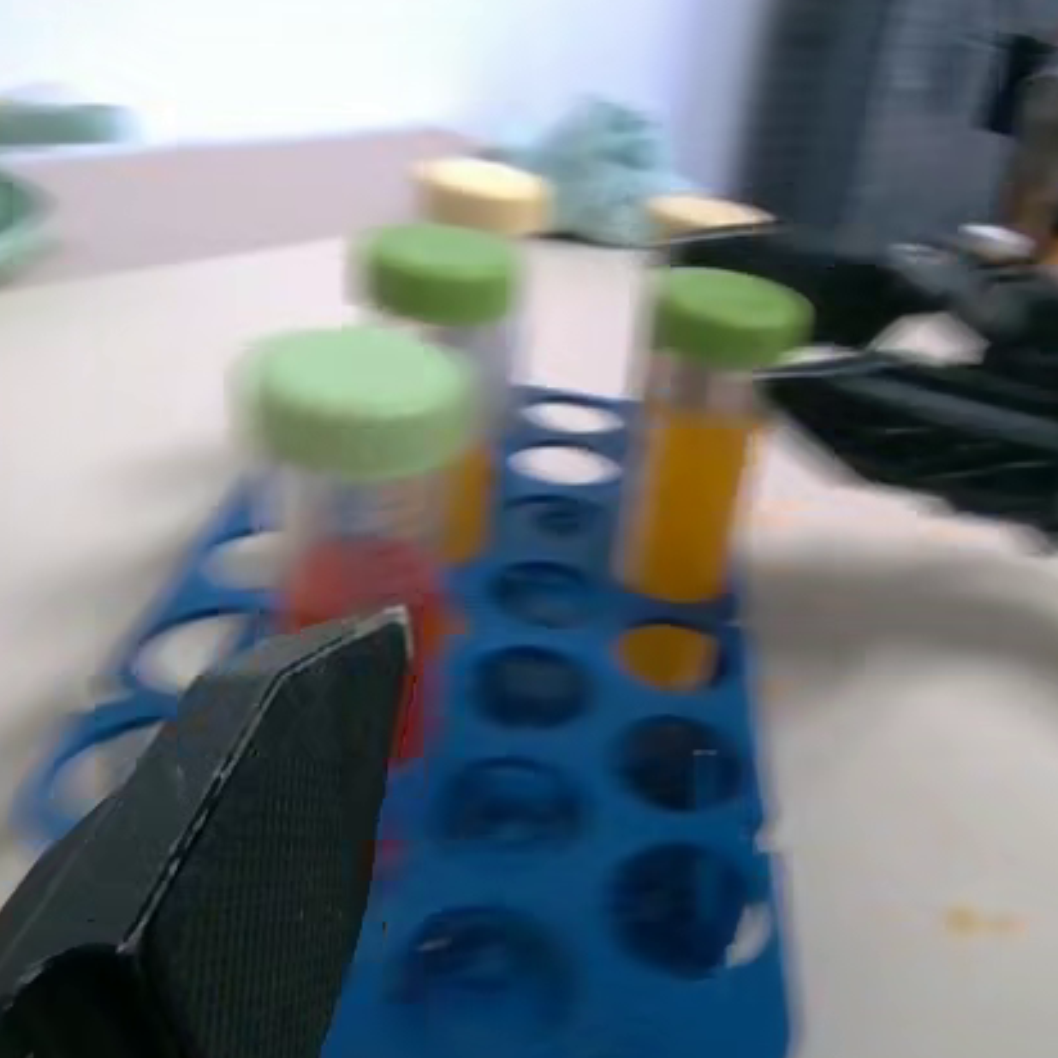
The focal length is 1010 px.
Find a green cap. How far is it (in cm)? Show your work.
Pixel: (725, 319)
Edges: (654, 308), (806, 333)
Apparent size = √((806 − 654)² + (333 − 308)²) = 154 px
Physical size ≈ 3.4 cm
Depth = focal length × physical size ÷ apparent size = 1010 × 3.4 ÷ 154 = 22.3 cm
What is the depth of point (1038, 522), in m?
0.28
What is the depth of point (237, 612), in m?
0.22
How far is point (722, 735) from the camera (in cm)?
21.0
